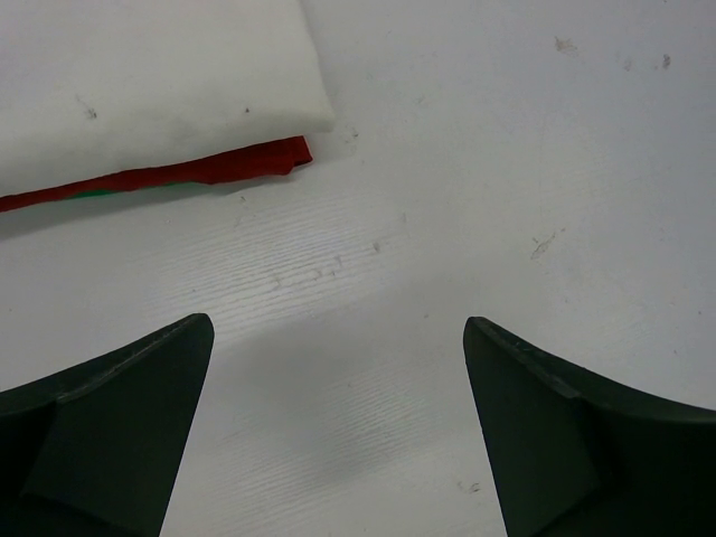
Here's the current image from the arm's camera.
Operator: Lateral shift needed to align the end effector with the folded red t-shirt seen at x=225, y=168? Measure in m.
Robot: left 0.077
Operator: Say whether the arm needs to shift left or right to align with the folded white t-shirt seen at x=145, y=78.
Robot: left
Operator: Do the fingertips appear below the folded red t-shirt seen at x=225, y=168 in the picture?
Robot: yes
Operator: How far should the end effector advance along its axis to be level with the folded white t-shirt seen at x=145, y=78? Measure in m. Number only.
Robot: 0.139
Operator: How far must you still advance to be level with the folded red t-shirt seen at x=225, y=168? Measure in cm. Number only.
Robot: 14.8
